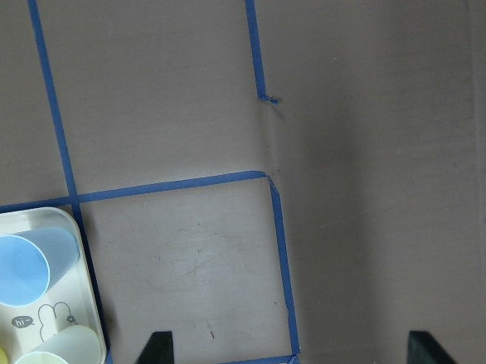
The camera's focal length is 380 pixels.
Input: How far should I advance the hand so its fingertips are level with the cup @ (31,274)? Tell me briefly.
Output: 28.2 cm or so.
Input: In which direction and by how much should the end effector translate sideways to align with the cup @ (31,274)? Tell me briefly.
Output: 28.8 cm to the left, roughly.
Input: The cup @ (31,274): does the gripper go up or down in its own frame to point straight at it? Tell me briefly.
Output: Move the gripper down.
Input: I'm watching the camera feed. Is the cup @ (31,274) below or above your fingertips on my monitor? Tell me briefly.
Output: The cup @ (31,274) appears above the fingertips in the frame.
